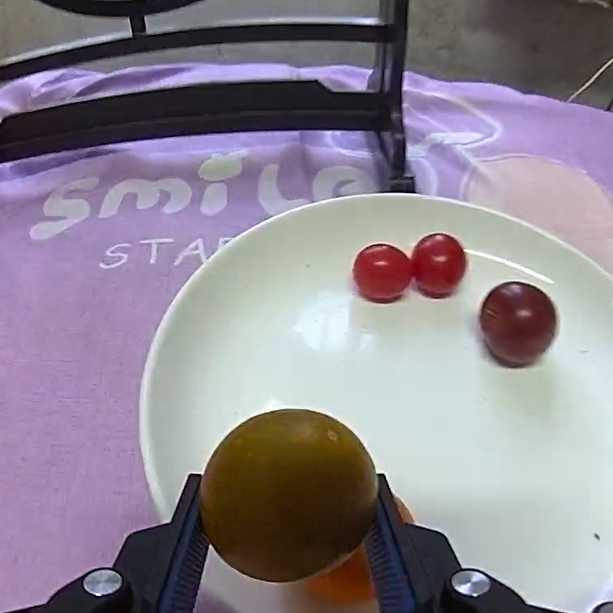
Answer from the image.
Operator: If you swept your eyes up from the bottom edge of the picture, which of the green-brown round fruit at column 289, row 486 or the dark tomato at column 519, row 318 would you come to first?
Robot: the green-brown round fruit
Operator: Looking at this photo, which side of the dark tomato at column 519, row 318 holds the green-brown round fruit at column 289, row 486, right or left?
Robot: left
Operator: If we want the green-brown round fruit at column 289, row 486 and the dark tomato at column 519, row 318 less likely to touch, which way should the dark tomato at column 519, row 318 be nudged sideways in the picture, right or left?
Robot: right
